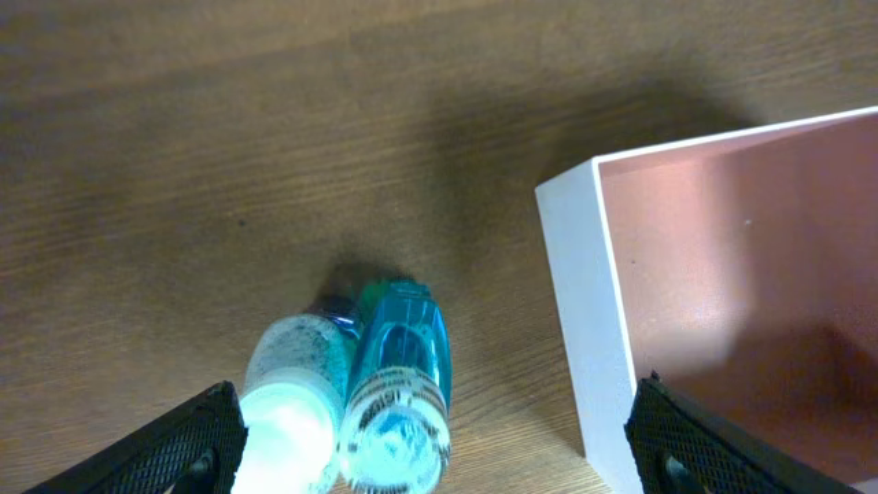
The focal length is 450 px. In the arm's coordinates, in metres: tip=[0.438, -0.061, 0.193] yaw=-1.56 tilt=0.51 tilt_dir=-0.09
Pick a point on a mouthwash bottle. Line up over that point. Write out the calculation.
Mouthwash bottle: pixel (394, 446)
Spot straight below the gripper: (428, 355)
Error right in the image: about -0.009 m
Error up in the image: about -0.018 m
Image right, in the arm's axes = (cos(yaw), sin(yaw)) = (cos(-1.56), sin(-1.56)) = (0.011, -1.000)
Image up, in the arm's axes = (-sin(yaw), cos(yaw)) = (1.000, 0.011)
Move = error right * image right + error up * image up = -0.009 * (0.011, -1.000) + (-0.018) * (1.000, 0.011) = (-0.018, 0.009) m
Target = tip + move = (0.438, -0.061) + (-0.018, 0.009) = (0.420, -0.052) m
Distance to move = sqrt((-0.018)^2 + 0.009^2) = 0.02012 m
Lined up before the move (within 0.02 m)? 0.02012 >= 0.02, so no
